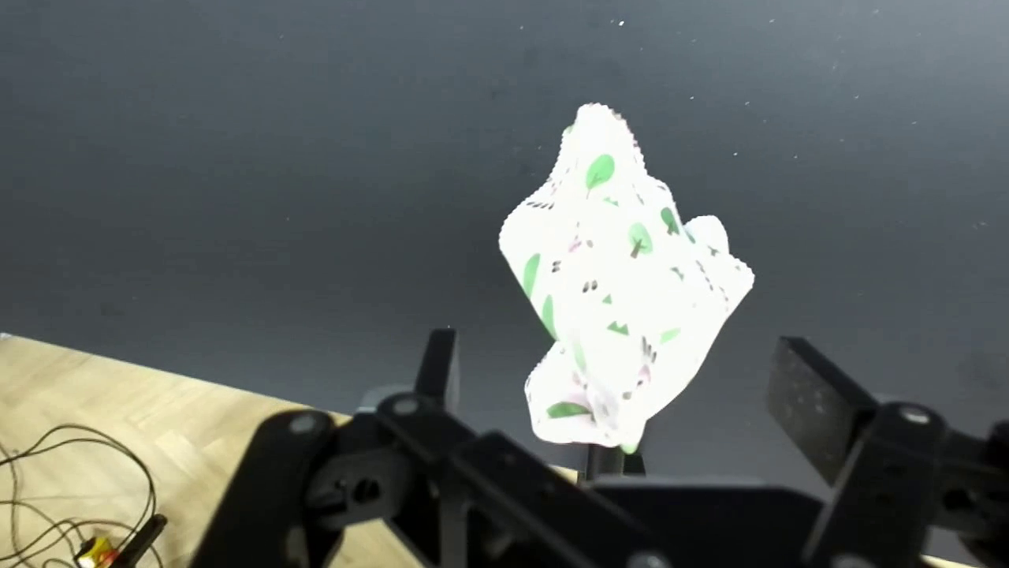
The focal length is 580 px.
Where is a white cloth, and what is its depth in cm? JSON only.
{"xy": [632, 277], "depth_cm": 20.1}
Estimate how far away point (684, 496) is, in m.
0.093
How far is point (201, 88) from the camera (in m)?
0.461
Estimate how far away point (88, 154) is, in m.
0.490
